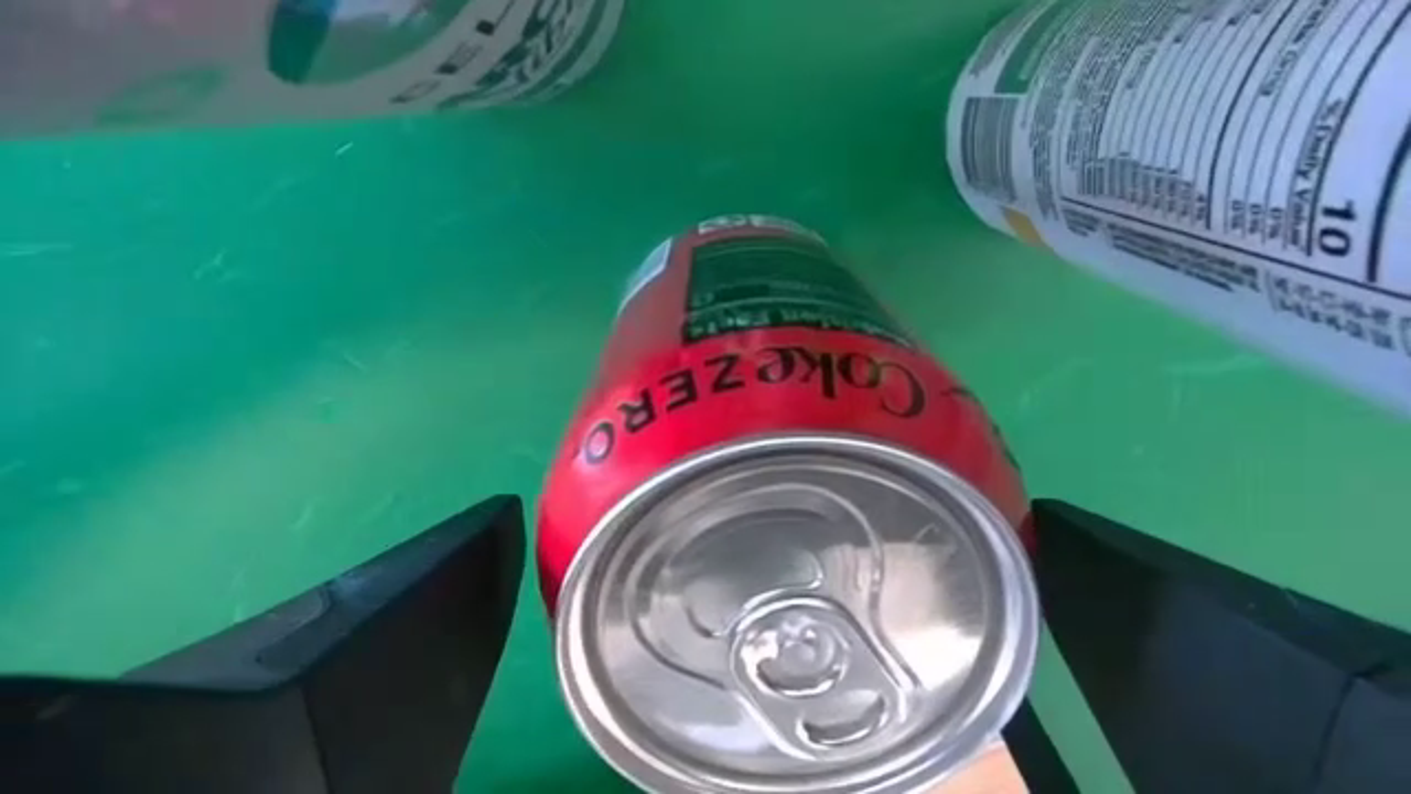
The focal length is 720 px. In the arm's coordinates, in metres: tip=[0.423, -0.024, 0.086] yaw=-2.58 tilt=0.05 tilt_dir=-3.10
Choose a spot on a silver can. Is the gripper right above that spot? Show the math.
Silver can: pixel (796, 629)
Spot straight below the gripper: (777, 527)
Gap right in the picture ≈ -0.001 m
Gap up in the picture ≈ 0.002 m
Picture right, in the arm's axes = (cos(yaw), sin(yaw)) = (cos(-2.58), sin(-2.58)) = (-0.846, -0.533)
Picture up, in the arm's axes = (-sin(yaw), cos(yaw)) = (0.533, -0.846)
Move = gap right × picture right + gap up × picture up = -0.001 × (-0.846, -0.533) + 0.002 × (0.533, -0.846) = (0.002, -0.001) m
Goal = tip + move = (0.423, -0.024) + (0.002, -0.001) = (0.425, -0.025) m
Length of the move = √(0.002² + (-0.001)²) = 0.002 m
Lined up (within 0.02 m)? 0.002 < 0.02, so yes
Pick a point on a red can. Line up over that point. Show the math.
Red can: pixel (785, 492)
Spot straight below the gripper: (777, 527)
Gap right in the picture ≈ -0.002 m
Gap up in the picture ≈ 0.019 m
Picture right, in the arm's axes = (cos(yaw), sin(yaw)) = (cos(-2.58), sin(-2.58)) = (-0.846, -0.533)
Picture up, in the arm's axes = (-sin(yaw), cos(yaw)) = (0.533, -0.846)
Move = gap right × picture right + gap up × picture up = -0.002 × (-0.846, -0.533) + 0.019 × (0.533, -0.846) = (0.012, -0.015) m
Goal = tip + move = (0.423, -0.024) + (0.012, -0.015) = (0.435, -0.039) m
Length of the move = √(0.012² + (-0.015)²) = 0.019 m
Lined up before the move (within 0.02 m)? 0.019 < 0.02, so yes
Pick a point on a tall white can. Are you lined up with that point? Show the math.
Tall white can: pixel (1178, 142)
Spot straight below the gripper: (777, 527)
Gap right in the picture ≈ 0.049 m
Gap up in the picture ≈ 0.055 m
Picture right, in the arm's axes = (cos(yaw), sin(yaw)) = (cos(-2.58), sin(-2.58)) = (-0.846, -0.533)
Picture up, in the arm's axes = (-sin(yaw), cos(yaw)) = (0.533, -0.846)
Move = gap right × picture right + gap up × picture up = 0.049 × (-0.846, -0.533) + 0.055 × (0.533, -0.846) = (-0.012, -0.073) m
Goal = tip + move = (0.423, -0.024) + (-0.012, -0.073) = (0.411, -0.097) m
Length of the move = √((-0.012)² + (-0.073)²) = 0.074 m
Lined up (within 0.02 m)? 0.074 ≥ 0.02, so no
